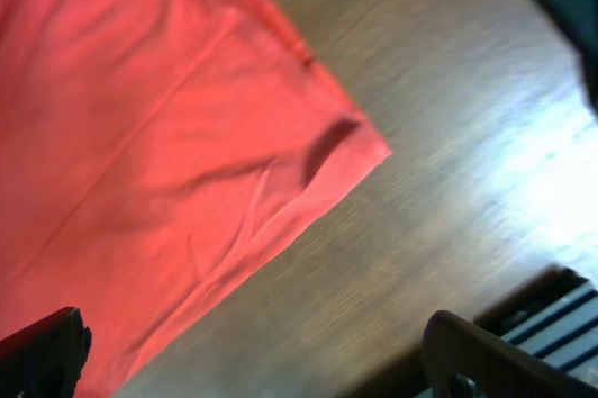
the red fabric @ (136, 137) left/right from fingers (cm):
left 9.6
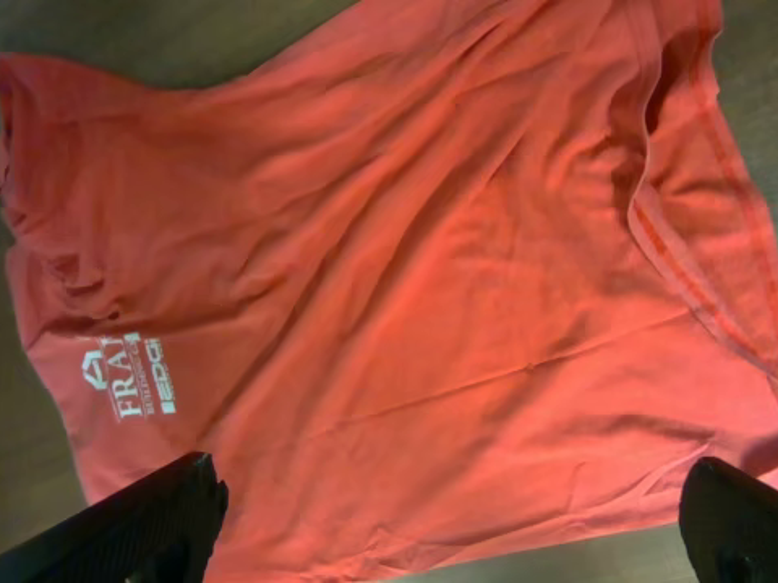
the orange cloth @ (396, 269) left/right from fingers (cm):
left 4.4
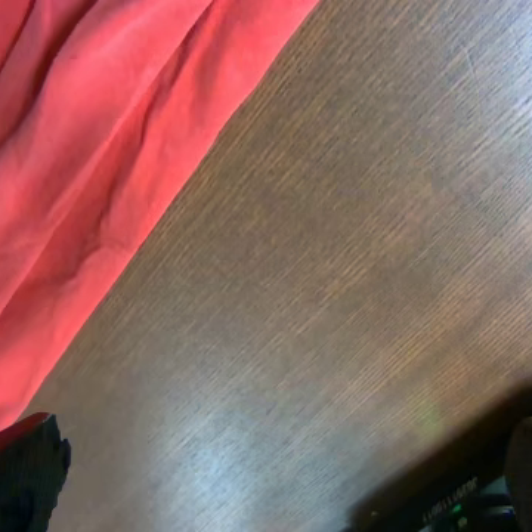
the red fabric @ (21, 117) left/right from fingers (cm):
left 10.7
